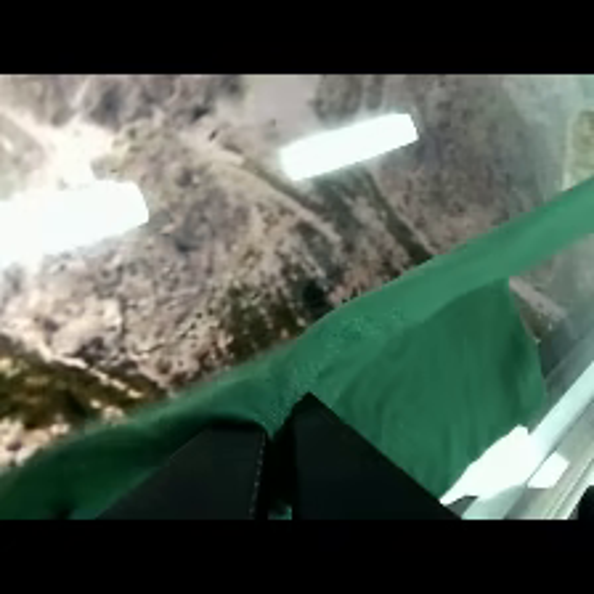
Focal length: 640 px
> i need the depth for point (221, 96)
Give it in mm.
Around 515 mm.
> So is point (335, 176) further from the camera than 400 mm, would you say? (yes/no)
Yes.
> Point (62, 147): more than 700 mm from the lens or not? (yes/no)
No.
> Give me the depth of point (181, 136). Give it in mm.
Around 483 mm.
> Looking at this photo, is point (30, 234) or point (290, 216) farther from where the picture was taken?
Point (290, 216).
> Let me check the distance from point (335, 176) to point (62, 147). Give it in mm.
Around 263 mm.
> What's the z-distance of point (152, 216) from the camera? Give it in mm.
Around 456 mm.
